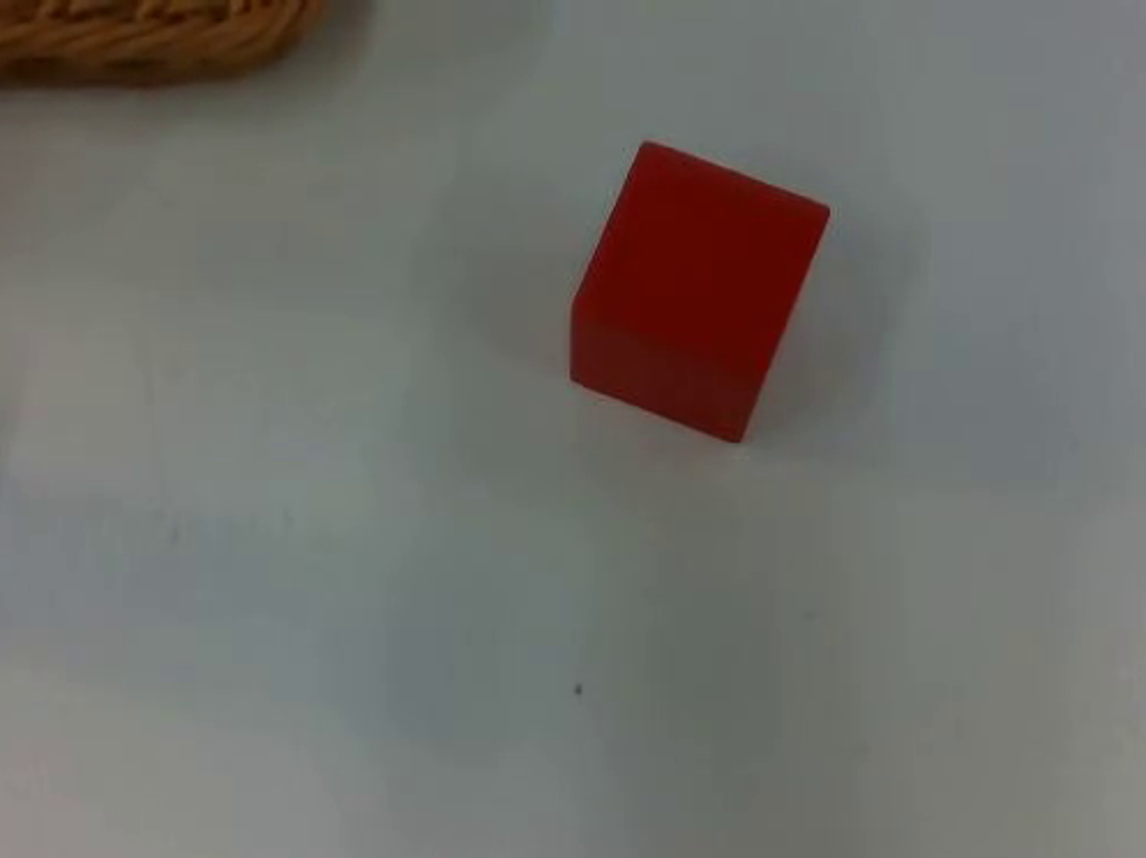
need width of the block near (706, 252)
(Unit: meters) Leave out the unit.
=> 0.047
Work out how far the block near (706, 252) is from the camera's viewpoint. (Unit: meters) Leave out the unit.
=> 0.330
